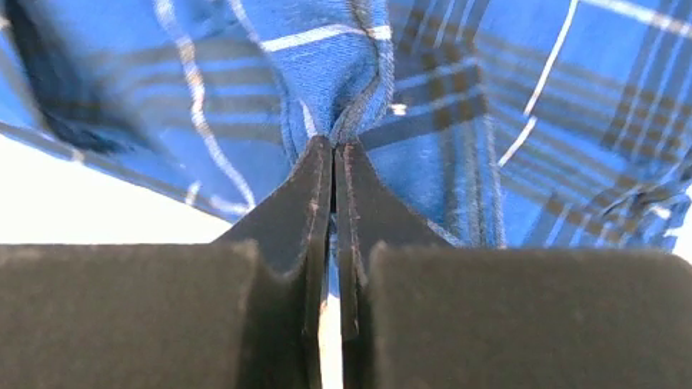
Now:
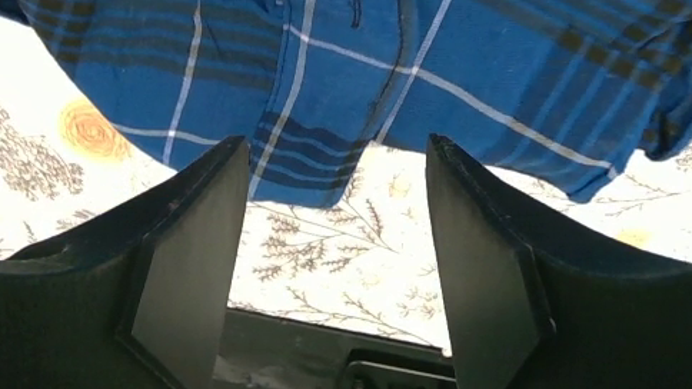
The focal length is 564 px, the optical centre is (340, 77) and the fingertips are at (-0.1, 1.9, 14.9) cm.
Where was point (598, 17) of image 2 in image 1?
[574, 189]
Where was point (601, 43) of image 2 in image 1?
[577, 209]
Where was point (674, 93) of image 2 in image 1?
[635, 246]
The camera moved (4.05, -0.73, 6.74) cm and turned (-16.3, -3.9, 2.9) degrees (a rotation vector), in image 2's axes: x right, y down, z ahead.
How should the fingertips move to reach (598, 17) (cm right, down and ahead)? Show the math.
Same point in image 1: (574, 189)
Lens distortion: small
With the camera's turn undone = (574, 189) rotated by (16.3, 3.9, -2.9) degrees = (619, 15)
Disparity in x = 619 − 598 = 21 px
Pixels from centre = 619 − 340 = 279 px
Depth = (focal length × move right − pixels from centre × move ahead) ÷ disparity = (564 × 4.05 − 279 × 6.74) ÷ 21 = (2284.2 − 1880.46) ÷ 21 = 403.74 ÷ 21 = 19.2 cm
Right of the camera = (x − centre x) × depth ÷ focal length = (598 − 340) × 19.2 ÷ 564 = 8.8 cm
Down from the camera = (y − centre y) × depth ÷ focal length = (17 − 77) × 19.2 ÷ 564 = -2.0 cm
From the fingertips = (right, down, depth) − fingertips = (8.8, -2.0, 19.2) − (-0.1, 1.9, 14.9) = (8.9, -3.9, 4.3) cm
Between the fingers? no
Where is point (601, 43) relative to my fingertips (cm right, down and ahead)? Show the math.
Same point in image 1: (577, 209)
Lens distortion: small
With the camera's turn undone = (577, 209) rotated by (16.3, 3.9, -2.9) degrees = (620, 35)
Disparity in x = 620 − 601 = 19 px
Pixels from centre = 620 − 340 = 280 px
Depth = (focal length × move right − pixels from centre × move ahead) ÷ disparity = (564 × 4.05 − 280 × 6.74) ÷ 19 = (2284.2 − 1887.2) ÷ 19 = 397 ÷ 19 = 20.9 cm
Right of the camera = (x − centre x) × depth ÷ focal length = (601 − 340) × 20.9 ÷ 564 = 9.7 cm
Down from the camera = (y − centre y) × depth ÷ focal length = (43 − 77) × 20.9 ÷ 564 = -1.3 cm
From the fingertips = (right, down, depth) − fingertips = (9.7, -1.3, 20.9) − (-0.1, 1.9, 14.9) = (9.8, -3.2, 6.0) cm
Between the fingers? no
